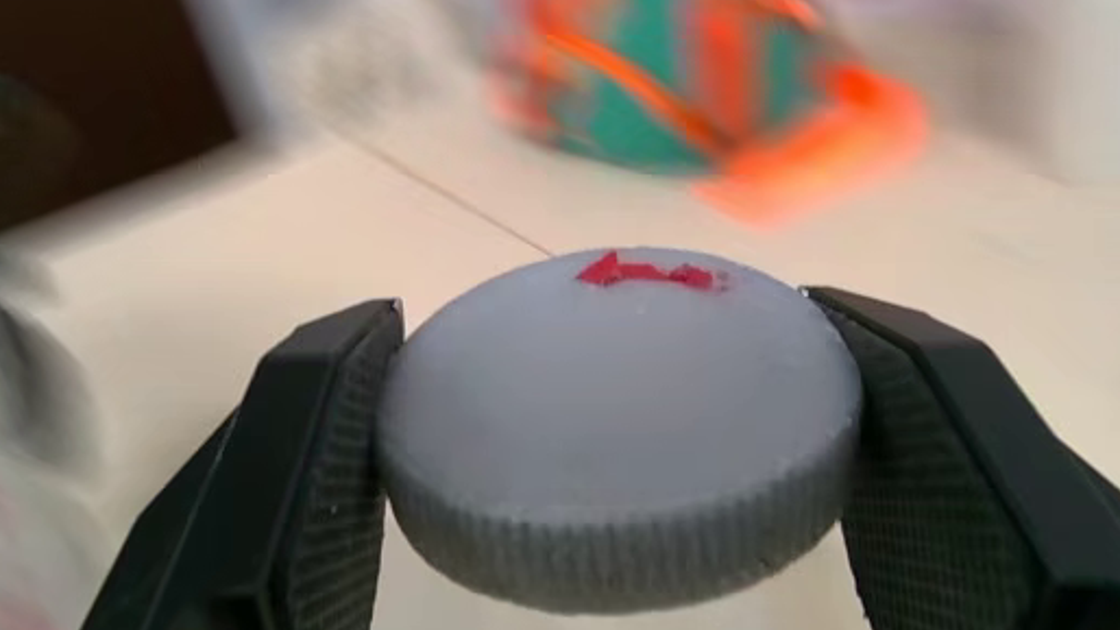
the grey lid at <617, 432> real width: 4.4 centimetres
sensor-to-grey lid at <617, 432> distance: 7.8 centimetres
